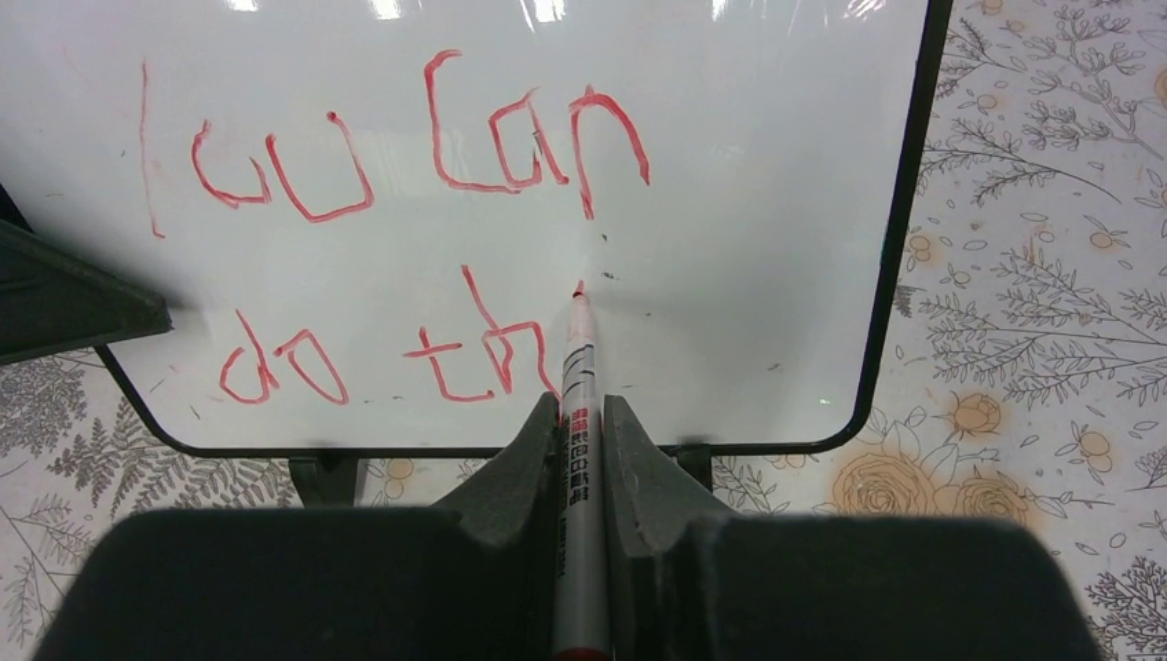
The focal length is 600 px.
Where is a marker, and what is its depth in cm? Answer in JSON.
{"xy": [577, 544], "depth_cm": 9.4}
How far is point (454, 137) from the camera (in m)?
0.171
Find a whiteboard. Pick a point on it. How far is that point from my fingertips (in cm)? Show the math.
Where the fingertips would meet: at (586, 410), depth ≈ 14.9 cm
Whiteboard: at (362, 171), depth ≈ 18.0 cm
Forward = object depth − fingertip depth = 18.0 − 14.9 = 3.1 cm
Right of the fingertips ≈ -6.8 cm
Down from the fingertips ≈ -6.9 cm
Total distance = √(forward² + right² + down²) = √(3.1² + (-6.8)² + (-6.9)²) = 10.2 cm
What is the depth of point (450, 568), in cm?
4.3
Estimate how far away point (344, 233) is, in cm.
19.3
